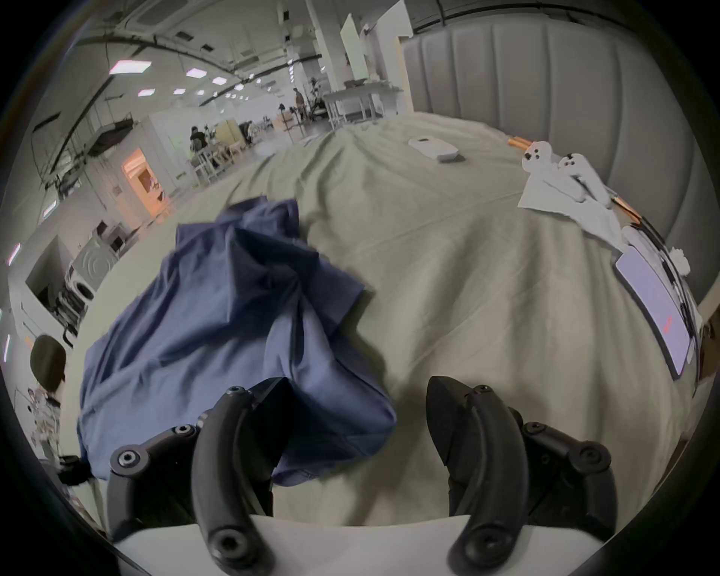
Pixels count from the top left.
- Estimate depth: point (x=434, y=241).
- 18.0 centimeters
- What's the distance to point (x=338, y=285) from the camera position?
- 16.2 centimeters
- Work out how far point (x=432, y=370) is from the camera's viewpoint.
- 11.5 centimeters
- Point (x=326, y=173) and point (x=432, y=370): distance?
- 35.7 centimeters
